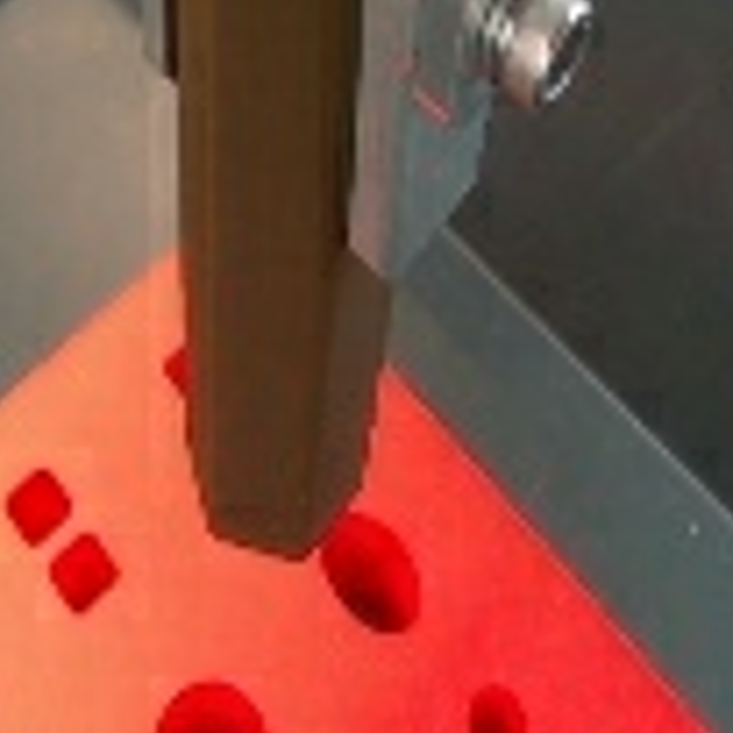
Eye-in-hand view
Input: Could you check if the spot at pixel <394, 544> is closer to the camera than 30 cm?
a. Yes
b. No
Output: b
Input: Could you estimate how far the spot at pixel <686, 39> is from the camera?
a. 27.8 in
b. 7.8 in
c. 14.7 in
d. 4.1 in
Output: c
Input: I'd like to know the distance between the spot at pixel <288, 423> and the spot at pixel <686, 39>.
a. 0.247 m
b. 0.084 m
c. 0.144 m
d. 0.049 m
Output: a
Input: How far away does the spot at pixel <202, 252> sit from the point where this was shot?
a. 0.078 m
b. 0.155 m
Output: b
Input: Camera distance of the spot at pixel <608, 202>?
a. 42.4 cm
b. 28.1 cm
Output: a
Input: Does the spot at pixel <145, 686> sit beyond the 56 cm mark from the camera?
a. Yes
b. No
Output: b
